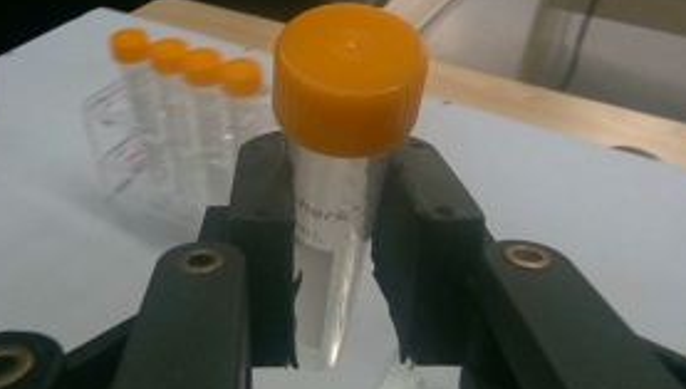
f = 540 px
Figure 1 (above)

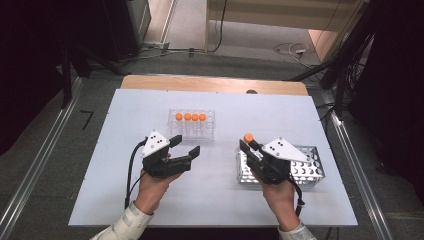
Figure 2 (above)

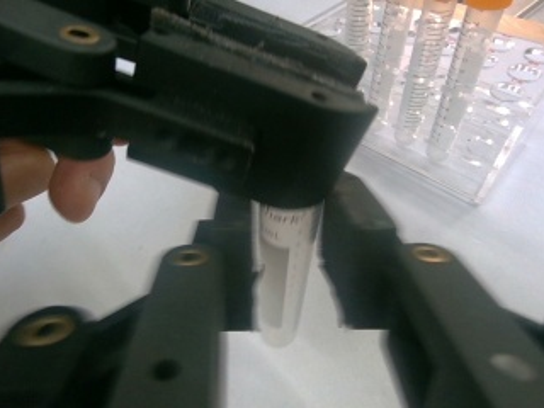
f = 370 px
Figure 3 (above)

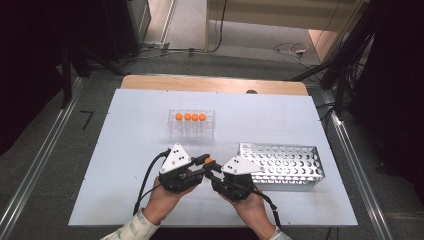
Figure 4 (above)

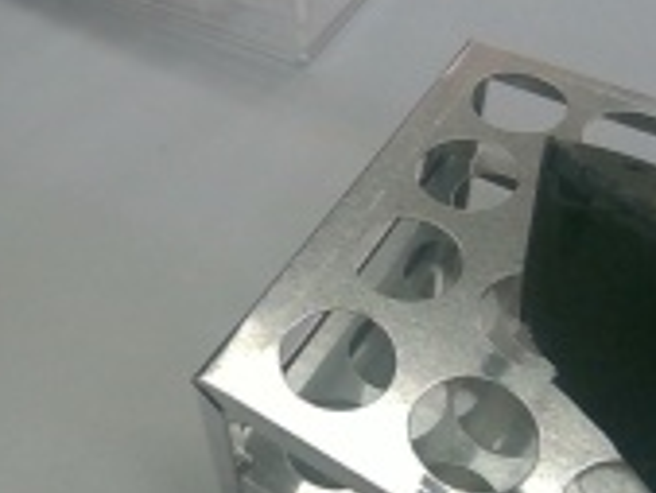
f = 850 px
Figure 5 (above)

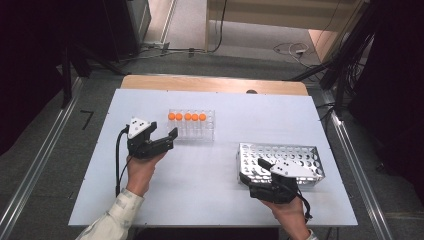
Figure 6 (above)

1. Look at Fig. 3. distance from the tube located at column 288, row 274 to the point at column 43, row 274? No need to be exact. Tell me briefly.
The distance is about 192 mm.
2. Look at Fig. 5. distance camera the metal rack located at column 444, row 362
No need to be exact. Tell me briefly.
140 mm from the camera.
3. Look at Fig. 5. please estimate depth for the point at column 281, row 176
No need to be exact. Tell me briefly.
I'd estimate 265 mm.
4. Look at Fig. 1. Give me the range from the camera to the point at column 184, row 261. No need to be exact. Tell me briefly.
Somewhere near 73 mm.
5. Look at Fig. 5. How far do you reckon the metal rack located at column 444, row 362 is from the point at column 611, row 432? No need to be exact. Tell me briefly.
I get 45 mm.
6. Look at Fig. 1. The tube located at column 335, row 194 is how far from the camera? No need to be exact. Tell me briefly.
Its depth is about 84 mm.
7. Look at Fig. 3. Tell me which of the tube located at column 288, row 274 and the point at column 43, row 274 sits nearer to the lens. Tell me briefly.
I'd say the tube located at column 288, row 274.
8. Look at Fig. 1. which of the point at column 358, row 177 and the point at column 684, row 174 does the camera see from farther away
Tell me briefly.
The point at column 684, row 174 is deeper.
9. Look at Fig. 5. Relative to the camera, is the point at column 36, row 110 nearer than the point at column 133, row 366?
no
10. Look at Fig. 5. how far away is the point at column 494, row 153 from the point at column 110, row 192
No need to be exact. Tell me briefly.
135 mm or so.
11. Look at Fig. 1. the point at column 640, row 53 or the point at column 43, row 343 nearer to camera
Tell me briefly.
The point at column 43, row 343, it seems.
